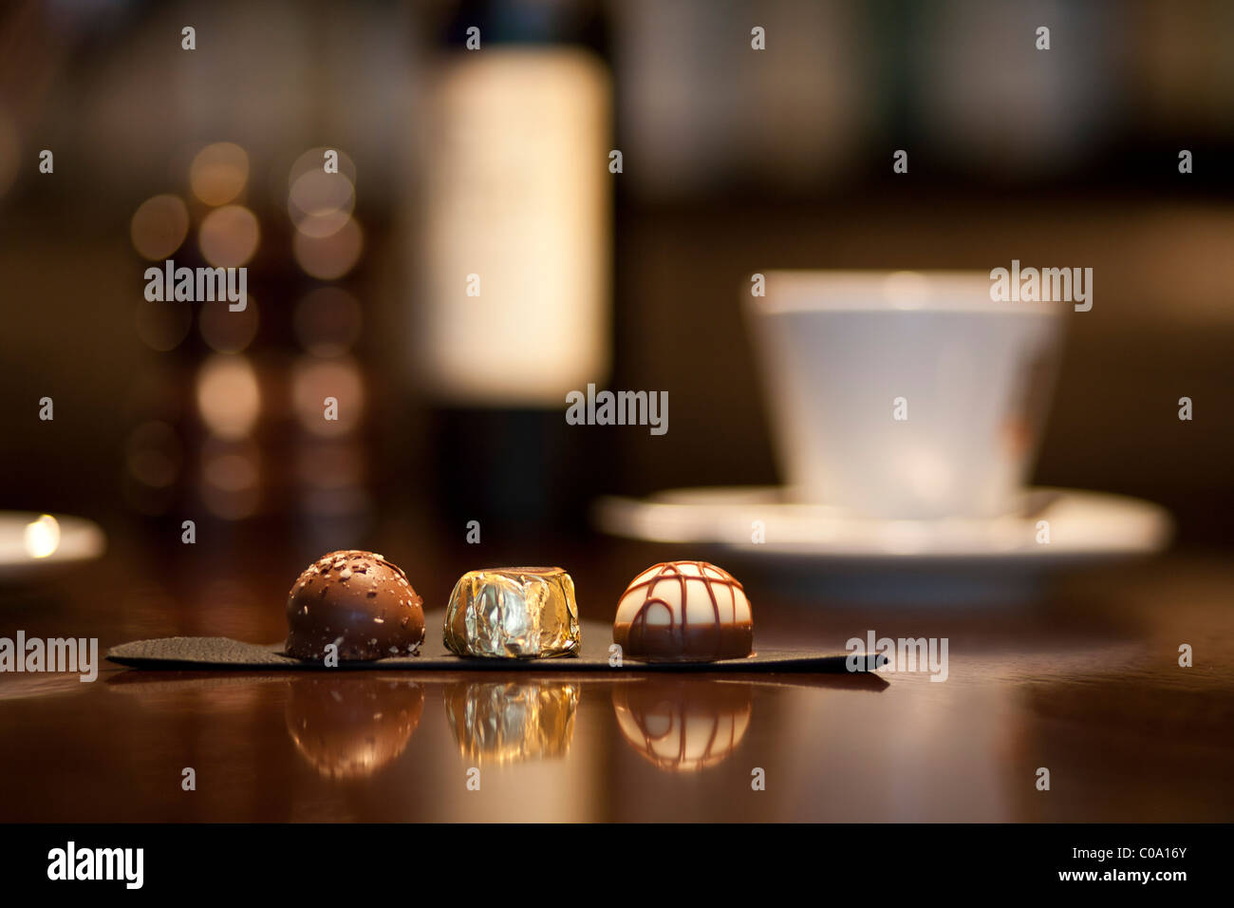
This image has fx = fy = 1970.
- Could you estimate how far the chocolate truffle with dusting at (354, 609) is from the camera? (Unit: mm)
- Looks like 380 millimeters.
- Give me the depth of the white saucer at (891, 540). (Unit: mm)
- Depth: 490 millimeters.
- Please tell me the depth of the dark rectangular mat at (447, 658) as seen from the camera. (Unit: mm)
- I'd estimate 380 millimeters.
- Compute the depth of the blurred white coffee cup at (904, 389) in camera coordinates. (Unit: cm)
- Its depth is about 58.2 centimeters.
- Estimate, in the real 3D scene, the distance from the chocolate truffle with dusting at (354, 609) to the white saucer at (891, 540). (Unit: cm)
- ~16.3 centimeters
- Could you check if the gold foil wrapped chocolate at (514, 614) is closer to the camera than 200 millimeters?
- no
